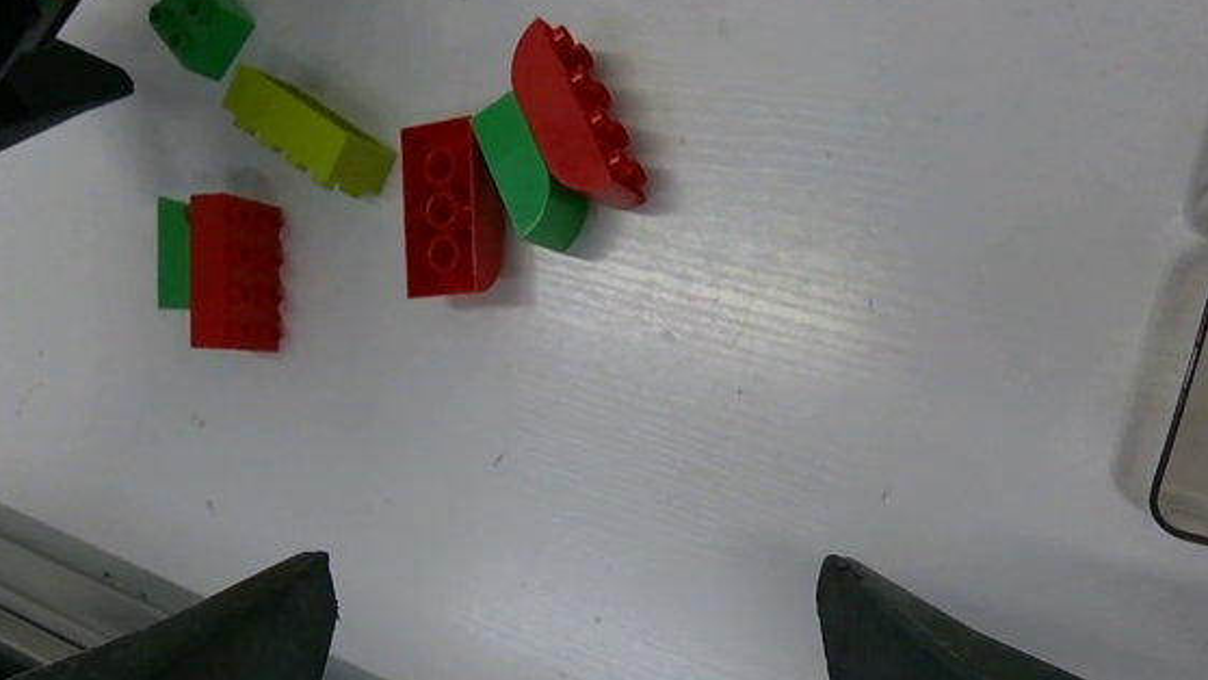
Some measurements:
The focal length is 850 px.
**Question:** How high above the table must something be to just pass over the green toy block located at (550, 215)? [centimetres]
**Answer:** approx. 3.1 cm

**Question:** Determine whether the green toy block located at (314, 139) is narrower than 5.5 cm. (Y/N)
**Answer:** Y

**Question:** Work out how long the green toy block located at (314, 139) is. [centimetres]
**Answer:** approx. 7.1 cm

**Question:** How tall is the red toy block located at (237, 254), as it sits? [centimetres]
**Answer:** approx. 3.1 cm

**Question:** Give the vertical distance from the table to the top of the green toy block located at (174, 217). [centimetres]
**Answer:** approx. 3.1 cm

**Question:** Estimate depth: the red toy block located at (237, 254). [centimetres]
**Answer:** approx. 34.7 cm

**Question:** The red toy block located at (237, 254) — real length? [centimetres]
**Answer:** approx. 6.3 cm

